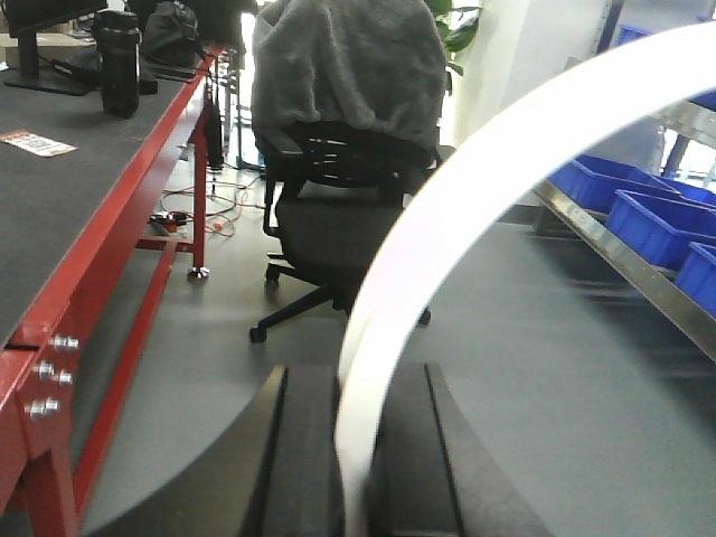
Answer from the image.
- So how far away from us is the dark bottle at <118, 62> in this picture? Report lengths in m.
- 1.17 meters
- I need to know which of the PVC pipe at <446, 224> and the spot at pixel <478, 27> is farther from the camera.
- the spot at pixel <478, 27>
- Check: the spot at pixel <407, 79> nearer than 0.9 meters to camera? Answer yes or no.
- no
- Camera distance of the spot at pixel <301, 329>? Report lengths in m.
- 1.91 meters
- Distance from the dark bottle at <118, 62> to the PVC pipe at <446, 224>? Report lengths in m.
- 1.24 meters
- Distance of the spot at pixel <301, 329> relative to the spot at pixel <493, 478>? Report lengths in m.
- 1.86 meters
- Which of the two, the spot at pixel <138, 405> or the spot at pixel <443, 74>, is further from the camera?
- the spot at pixel <443, 74>
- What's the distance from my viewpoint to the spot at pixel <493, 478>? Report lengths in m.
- 0.07 meters
